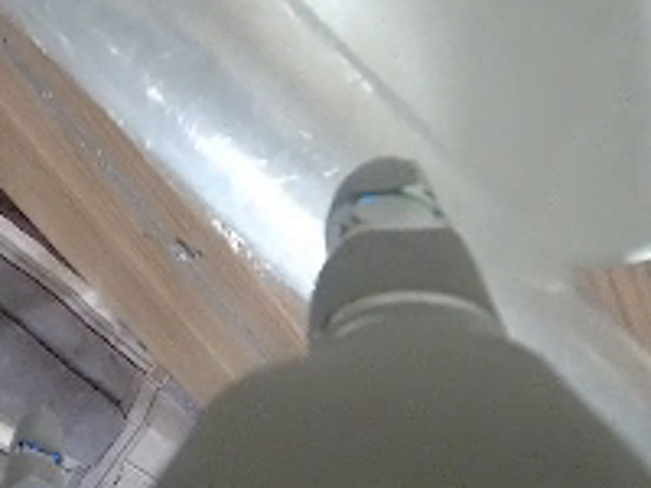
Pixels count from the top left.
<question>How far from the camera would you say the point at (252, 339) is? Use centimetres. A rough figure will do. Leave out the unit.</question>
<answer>61</answer>
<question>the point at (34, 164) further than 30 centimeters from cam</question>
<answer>Yes.</answer>
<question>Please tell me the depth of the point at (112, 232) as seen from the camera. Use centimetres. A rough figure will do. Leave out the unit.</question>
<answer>61</answer>
